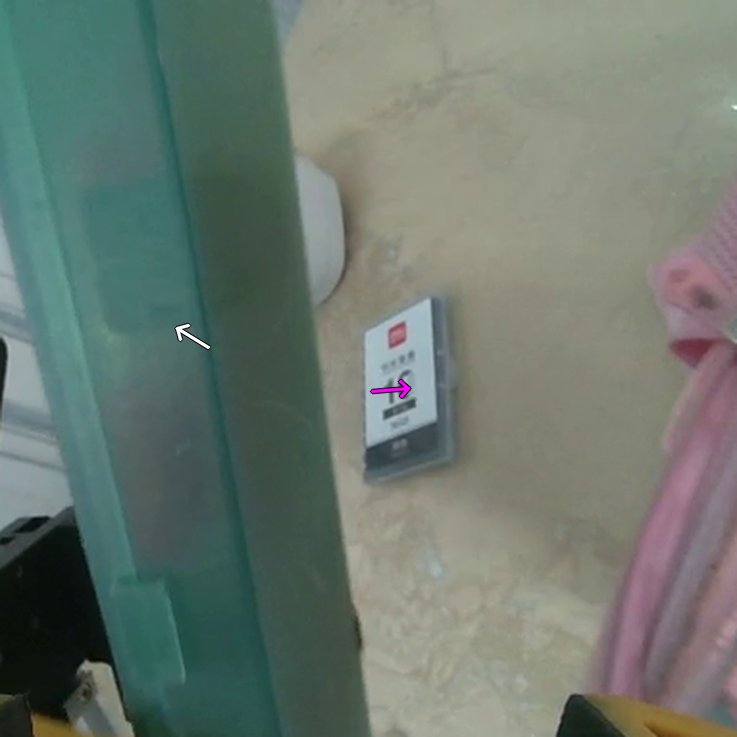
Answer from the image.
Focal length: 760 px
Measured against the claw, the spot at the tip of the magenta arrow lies right.
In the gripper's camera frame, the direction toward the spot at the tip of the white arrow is up.
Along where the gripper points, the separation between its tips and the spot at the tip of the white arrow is 3 cm.
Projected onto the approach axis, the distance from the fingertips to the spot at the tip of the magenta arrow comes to 27 cm.
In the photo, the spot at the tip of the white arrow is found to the left of the gripper.
